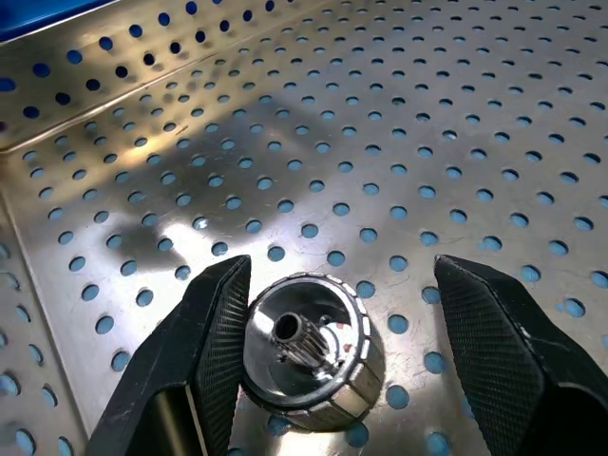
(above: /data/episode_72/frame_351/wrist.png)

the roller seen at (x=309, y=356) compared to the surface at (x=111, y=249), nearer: The roller seen at (x=309, y=356)
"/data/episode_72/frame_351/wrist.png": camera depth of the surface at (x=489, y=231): 13 cm
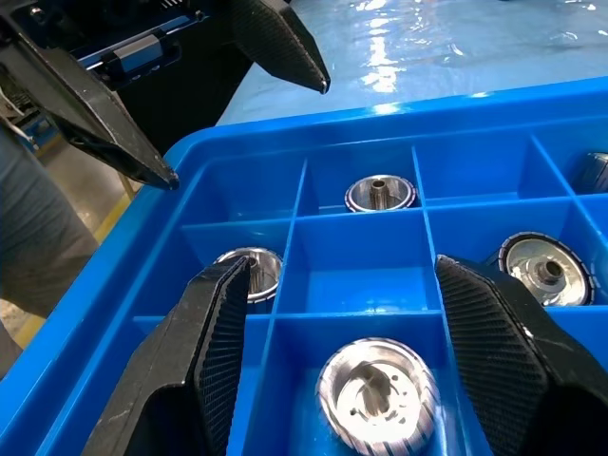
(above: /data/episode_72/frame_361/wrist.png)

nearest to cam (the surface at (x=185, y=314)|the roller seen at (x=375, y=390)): The surface at (x=185, y=314)
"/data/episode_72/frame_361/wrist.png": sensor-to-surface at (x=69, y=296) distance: 13 cm
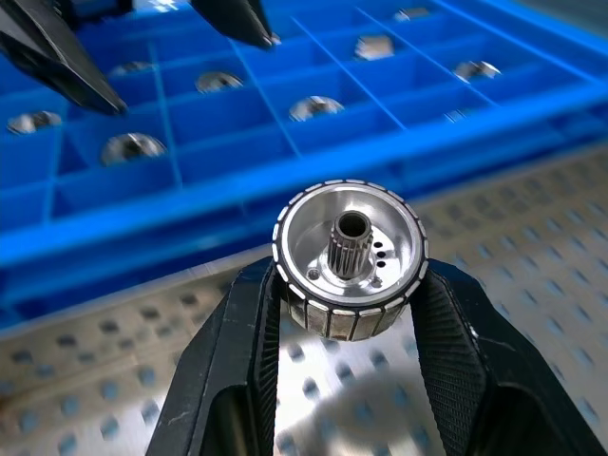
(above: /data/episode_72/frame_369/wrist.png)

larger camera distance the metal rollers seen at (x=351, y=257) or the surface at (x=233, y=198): The surface at (x=233, y=198)
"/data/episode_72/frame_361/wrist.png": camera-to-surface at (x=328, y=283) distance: 18 cm
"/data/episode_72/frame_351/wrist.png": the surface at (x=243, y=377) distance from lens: 9 cm
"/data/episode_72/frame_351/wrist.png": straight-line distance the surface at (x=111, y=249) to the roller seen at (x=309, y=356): 10 cm
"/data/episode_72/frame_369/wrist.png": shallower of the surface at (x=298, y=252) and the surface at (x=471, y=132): The surface at (x=298, y=252)
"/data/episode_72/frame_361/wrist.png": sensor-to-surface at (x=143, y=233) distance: 16 cm
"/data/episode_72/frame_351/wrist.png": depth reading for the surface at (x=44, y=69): 17 cm
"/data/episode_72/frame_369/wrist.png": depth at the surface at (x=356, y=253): 8 cm
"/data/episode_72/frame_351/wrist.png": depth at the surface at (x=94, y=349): 12 cm
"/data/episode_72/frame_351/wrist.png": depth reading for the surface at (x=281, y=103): 18 cm
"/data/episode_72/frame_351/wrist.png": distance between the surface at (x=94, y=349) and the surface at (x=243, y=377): 6 cm
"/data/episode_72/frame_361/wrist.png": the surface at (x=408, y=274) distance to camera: 17 cm
